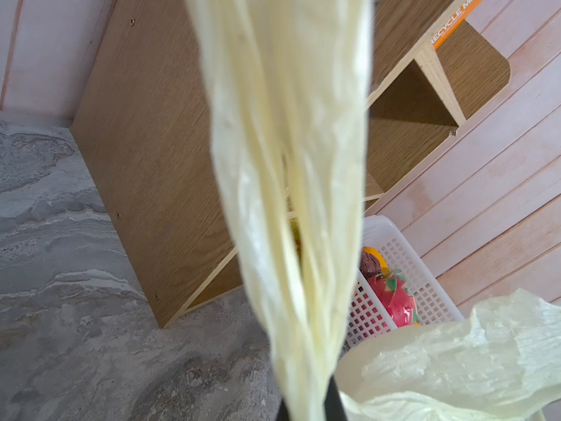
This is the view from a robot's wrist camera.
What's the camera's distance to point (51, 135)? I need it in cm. 37.4 cm.
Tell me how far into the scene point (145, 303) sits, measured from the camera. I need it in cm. 32.3 cm.
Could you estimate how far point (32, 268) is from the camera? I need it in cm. 28.3 cm.
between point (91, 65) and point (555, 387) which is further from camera Point (91, 65).
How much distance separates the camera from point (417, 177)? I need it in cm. 64.6 cm.
